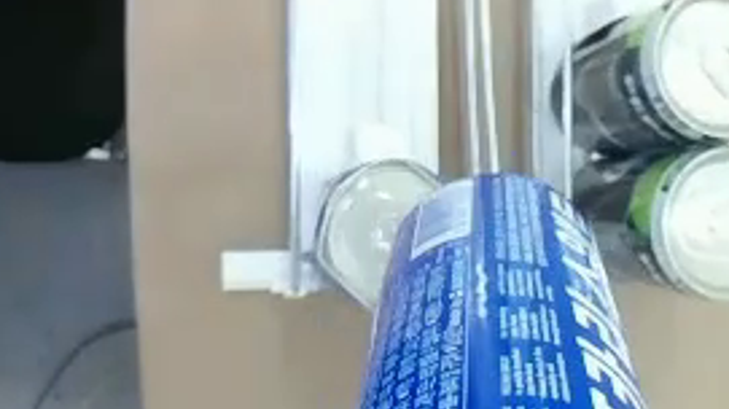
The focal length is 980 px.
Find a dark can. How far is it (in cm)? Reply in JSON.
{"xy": [692, 68], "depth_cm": 33.1}
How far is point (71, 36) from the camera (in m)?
0.91
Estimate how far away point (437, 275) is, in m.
0.18
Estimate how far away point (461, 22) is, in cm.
45.8
